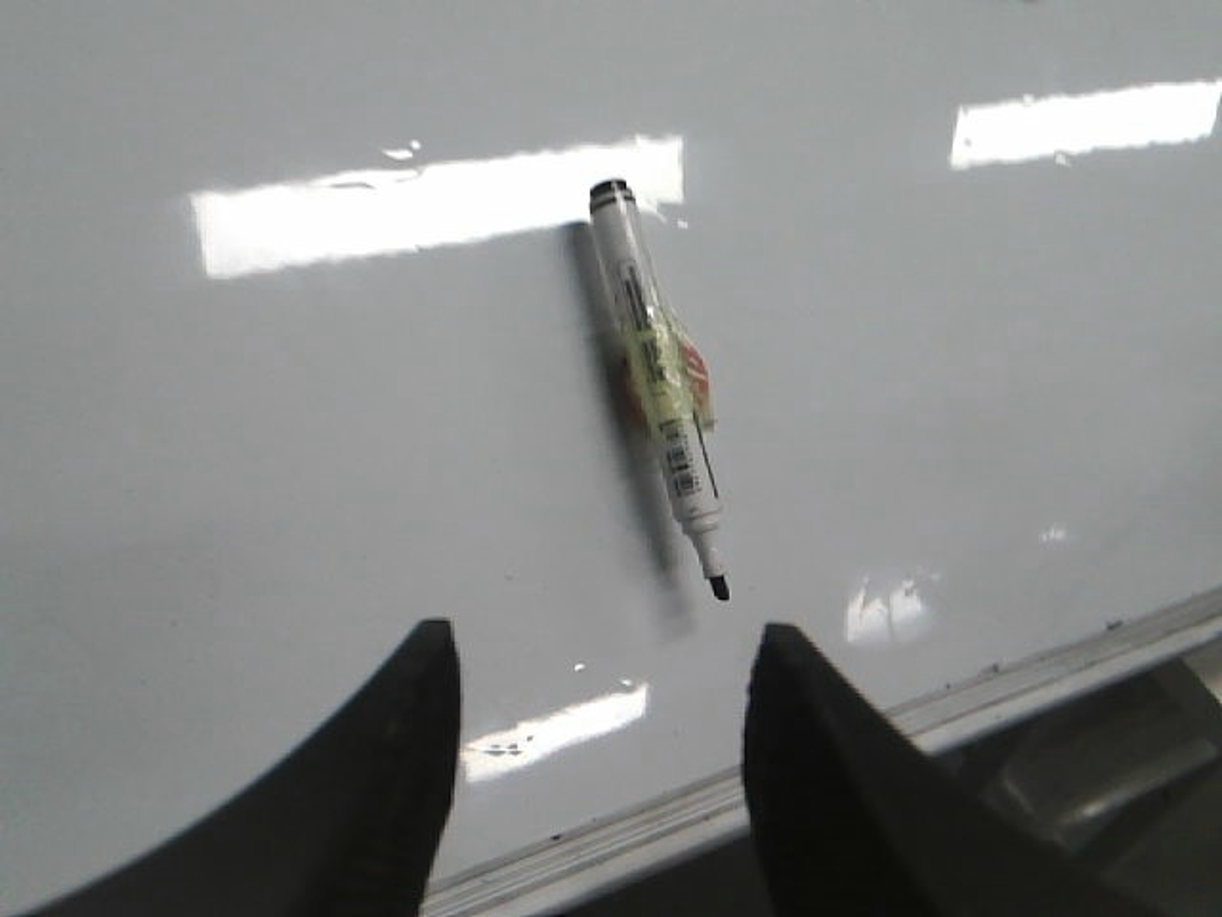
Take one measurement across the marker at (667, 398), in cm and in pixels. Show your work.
True size ≈ 14.0 cm
Endpoints: (609, 182), (722, 599)
Size in pixels = √((722 - 609)² + (599 - 182)²) = 432 px
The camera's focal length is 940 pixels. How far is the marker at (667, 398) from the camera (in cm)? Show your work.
Distance from the camera = focal length · true size / size in pixels = 940 · 14.0 / 432 = 30.5 cm
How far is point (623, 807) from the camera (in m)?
0.283
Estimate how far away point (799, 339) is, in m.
0.342
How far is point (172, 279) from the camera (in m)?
0.264
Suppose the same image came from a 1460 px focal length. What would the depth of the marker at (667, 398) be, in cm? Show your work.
Distance from the camera = focal length · true size / size in pixels = 1460 · 14.0 / 432 = 47.3 cm
